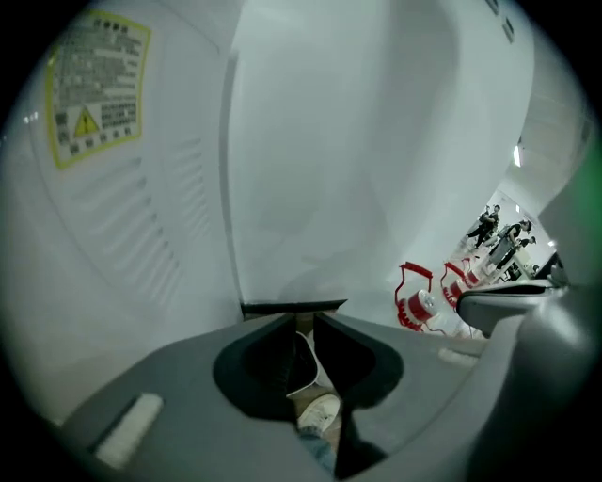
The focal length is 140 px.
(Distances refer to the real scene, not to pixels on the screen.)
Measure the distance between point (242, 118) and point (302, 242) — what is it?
25.9 centimetres

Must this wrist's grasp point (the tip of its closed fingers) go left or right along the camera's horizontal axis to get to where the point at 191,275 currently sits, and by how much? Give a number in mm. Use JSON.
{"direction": "left", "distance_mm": 130}

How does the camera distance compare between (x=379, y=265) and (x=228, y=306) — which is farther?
(x=379, y=265)

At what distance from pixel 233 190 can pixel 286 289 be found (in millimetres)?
352

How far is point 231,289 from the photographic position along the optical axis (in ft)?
1.075

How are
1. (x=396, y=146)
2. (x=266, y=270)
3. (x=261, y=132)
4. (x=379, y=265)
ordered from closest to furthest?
(x=261, y=132) < (x=396, y=146) < (x=266, y=270) < (x=379, y=265)

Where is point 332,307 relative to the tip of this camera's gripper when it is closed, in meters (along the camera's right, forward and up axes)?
(0.127, 0.505, -0.247)

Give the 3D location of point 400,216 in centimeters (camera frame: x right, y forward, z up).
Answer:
(24.6, 31.7, 6.7)

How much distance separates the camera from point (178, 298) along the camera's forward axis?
10.2cm

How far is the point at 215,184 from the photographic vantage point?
162mm

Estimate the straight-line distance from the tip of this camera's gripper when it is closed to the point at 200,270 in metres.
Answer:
0.143

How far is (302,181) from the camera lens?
0.751 ft

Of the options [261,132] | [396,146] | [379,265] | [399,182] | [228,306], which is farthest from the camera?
[379,265]

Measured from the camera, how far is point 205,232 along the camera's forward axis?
0.157 metres

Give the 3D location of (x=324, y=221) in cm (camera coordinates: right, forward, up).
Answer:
(4.6, 29.5, 4.4)

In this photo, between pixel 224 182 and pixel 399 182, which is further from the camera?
pixel 399 182

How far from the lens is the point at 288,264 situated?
371mm

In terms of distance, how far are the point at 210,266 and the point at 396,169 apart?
0.369 meters

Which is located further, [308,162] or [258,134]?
[308,162]

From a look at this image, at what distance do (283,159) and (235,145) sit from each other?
0.075 m

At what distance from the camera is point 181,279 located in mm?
107

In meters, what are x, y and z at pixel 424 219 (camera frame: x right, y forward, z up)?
(0.358, 0.341, 0.067)

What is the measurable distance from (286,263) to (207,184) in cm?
26.7

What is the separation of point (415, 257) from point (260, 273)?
1.889 feet

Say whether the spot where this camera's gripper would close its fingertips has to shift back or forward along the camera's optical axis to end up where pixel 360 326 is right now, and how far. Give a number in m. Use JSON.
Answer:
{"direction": "back", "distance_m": 0.039}

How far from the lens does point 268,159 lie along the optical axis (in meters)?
0.195

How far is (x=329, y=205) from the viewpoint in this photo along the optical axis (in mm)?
271
